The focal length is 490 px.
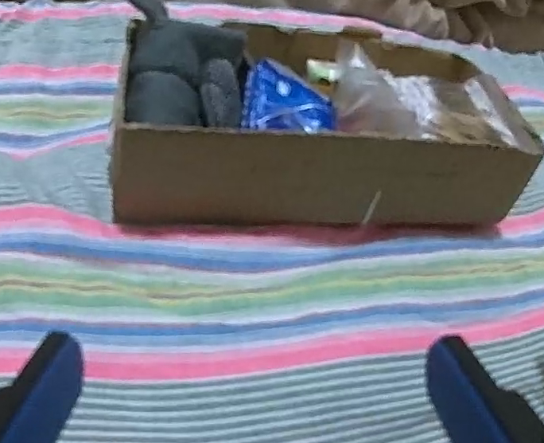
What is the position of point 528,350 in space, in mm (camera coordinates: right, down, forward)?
(154, 77, 257)

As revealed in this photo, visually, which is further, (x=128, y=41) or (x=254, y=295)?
(x=128, y=41)

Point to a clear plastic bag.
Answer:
(361, 88)

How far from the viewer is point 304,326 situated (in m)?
0.230

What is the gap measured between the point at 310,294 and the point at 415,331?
0.194ft

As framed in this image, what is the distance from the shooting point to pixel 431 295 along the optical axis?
0.263 m

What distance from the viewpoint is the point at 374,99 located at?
0.274m

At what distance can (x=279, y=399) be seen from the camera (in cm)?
20.6

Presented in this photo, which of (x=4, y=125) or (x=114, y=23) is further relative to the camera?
(x=114, y=23)

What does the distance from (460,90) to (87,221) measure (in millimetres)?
240

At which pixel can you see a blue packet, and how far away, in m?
(281, 99), 0.270 m

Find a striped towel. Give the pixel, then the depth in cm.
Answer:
(14, 302), 20.7 cm

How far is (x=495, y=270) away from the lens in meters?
0.292

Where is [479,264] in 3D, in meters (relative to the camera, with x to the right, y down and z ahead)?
(0.133, 0.027, 0.292)

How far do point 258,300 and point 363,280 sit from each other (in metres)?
0.060

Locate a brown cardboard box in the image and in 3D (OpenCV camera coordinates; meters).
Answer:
[318, 179], at (0.024, -0.022, 0.252)

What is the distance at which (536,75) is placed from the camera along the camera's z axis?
505 mm

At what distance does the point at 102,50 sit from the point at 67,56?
0.099ft

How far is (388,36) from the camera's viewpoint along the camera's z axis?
1.550 feet

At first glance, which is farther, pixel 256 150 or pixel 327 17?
pixel 327 17

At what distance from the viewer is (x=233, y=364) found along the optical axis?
0.696 ft
